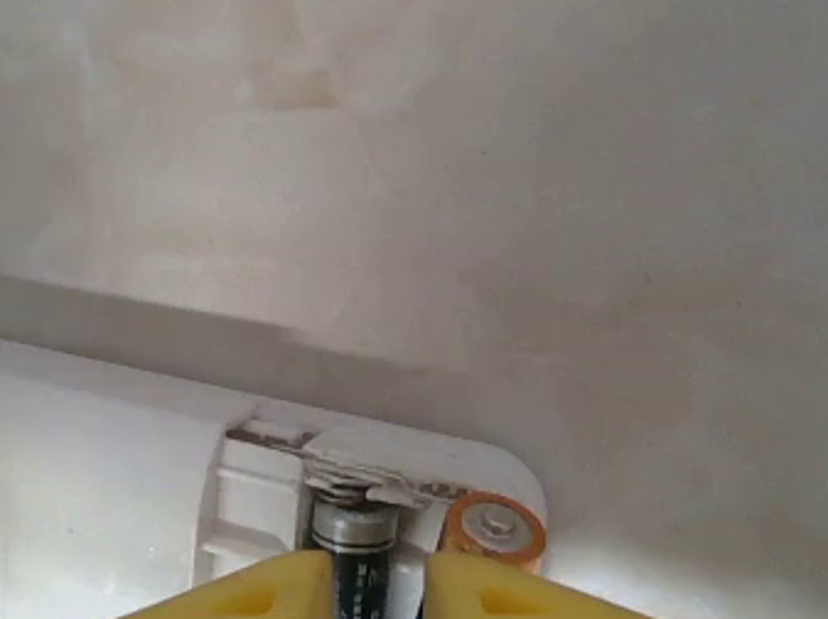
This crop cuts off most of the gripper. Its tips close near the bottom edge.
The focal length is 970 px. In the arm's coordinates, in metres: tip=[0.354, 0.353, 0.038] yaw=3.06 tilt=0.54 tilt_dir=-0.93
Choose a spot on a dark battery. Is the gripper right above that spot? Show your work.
Dark battery: pixel (355, 605)
Spot straight below the gripper: (428, 546)
Error right in the image: about -0.007 m
Error up in the image: about -0.007 m
Image right, in the arm's axes = (cos(yaw), sin(yaw)) = (cos(3.06), sin(3.06)) = (-0.997, 0.082)
Image up, in the arm's axes = (-sin(yaw), cos(yaw)) = (-0.082, -0.997)
Move = error right * image right + error up * image up = -0.007 * (-0.997, 0.082) + (-0.007) * (-0.082, -0.997) = (0.008, 0.006) m
Goal = tip + move = (0.354, 0.353) + (0.008, 0.006) = (0.362, 0.359) m
Distance to move = sqrt(0.008^2 + 0.006^2) = 0.010 m
Lined up (within 0.02 m)? 0.010 < 0.02, so yes
